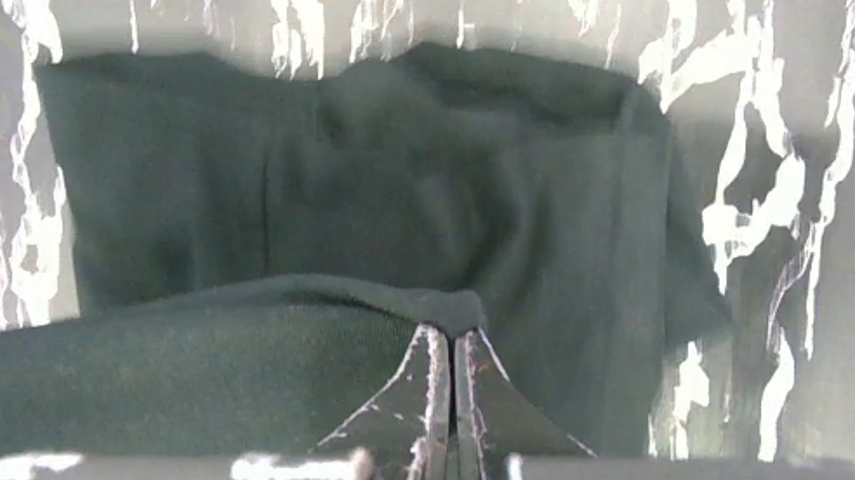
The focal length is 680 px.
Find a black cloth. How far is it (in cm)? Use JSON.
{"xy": [513, 178], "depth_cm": 29.7}
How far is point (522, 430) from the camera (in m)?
0.088
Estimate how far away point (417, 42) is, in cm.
31.3
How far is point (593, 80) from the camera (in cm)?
30.4
